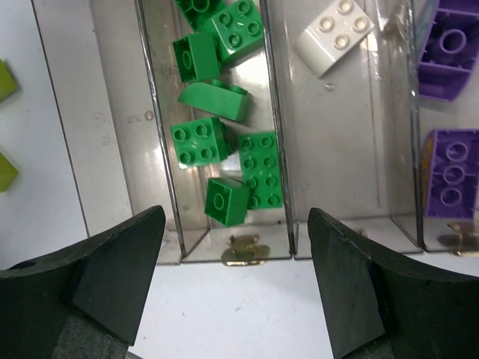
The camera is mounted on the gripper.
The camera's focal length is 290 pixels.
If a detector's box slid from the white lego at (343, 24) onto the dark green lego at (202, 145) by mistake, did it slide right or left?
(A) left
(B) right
A
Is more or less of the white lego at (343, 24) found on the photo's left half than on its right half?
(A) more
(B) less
B
